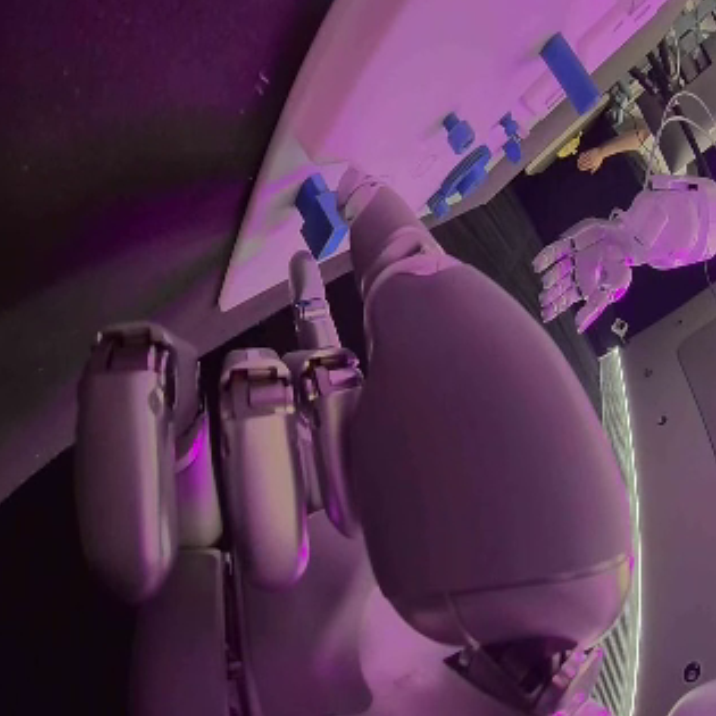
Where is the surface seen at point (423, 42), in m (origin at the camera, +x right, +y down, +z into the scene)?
(0.018, -0.074, 0.069)

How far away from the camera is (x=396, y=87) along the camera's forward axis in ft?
0.272

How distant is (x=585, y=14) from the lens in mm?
111

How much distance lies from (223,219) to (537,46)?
166mm

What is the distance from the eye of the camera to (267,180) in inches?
4.17

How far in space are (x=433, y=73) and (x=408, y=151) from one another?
0.173 ft

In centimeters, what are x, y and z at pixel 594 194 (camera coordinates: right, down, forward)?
(201.8, -109.6, 196.7)

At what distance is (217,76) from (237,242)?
77 millimetres

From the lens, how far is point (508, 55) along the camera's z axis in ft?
0.328

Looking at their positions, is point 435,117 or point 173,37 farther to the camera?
point 435,117

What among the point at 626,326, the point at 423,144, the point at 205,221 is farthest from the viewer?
the point at 626,326

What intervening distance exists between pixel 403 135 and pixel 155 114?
99 millimetres

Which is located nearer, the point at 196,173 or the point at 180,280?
the point at 196,173

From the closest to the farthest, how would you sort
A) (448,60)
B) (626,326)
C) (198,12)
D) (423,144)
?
(198,12)
(448,60)
(423,144)
(626,326)

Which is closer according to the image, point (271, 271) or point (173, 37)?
point (173, 37)

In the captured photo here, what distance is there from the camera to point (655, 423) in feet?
4.501

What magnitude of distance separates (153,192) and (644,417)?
2.468 metres

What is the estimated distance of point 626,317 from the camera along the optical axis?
214.9 cm

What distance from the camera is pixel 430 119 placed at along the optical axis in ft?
0.394

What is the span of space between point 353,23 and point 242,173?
0.200ft

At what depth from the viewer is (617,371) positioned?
206.4 centimetres

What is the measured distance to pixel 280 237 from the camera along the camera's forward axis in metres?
0.157

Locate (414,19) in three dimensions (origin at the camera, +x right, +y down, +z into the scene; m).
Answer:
(0.013, -0.070, 0.059)
